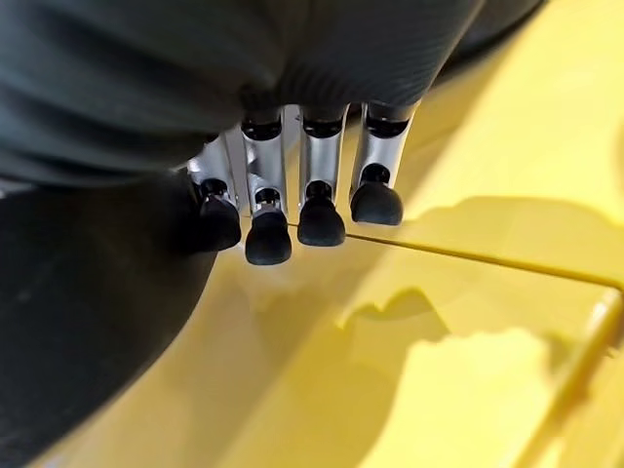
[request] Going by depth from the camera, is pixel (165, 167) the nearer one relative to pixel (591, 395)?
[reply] Yes
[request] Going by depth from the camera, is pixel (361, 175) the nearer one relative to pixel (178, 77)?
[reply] No
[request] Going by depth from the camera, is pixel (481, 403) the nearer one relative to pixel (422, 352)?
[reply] Yes
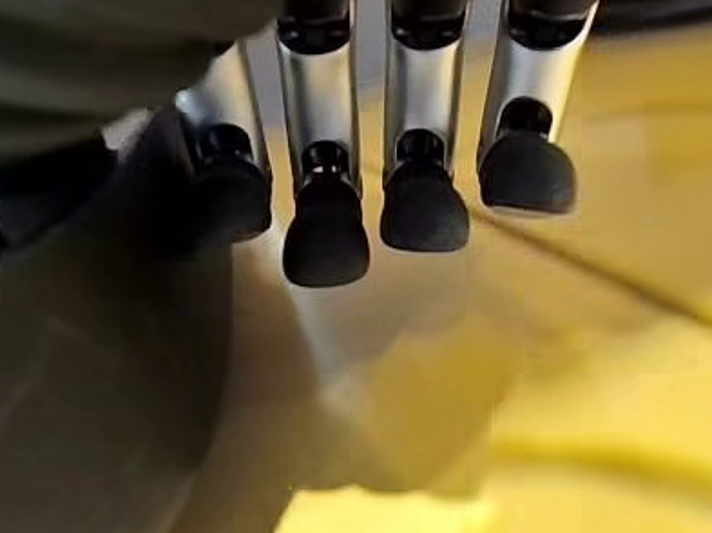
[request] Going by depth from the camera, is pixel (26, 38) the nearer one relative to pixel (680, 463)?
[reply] Yes
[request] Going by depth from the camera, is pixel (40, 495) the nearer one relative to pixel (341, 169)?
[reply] Yes
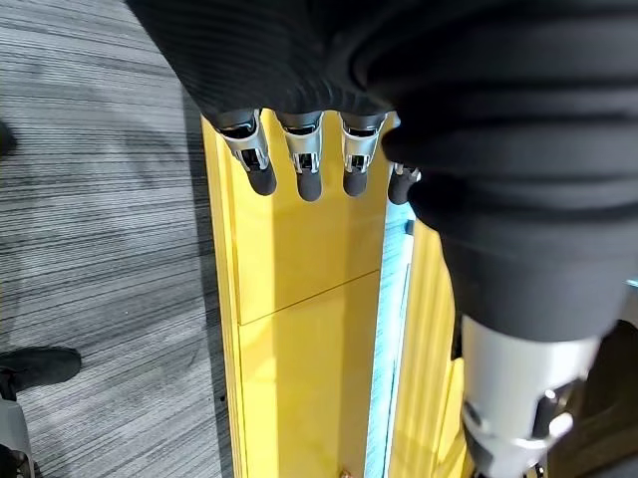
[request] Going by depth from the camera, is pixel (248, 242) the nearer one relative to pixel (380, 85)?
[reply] No
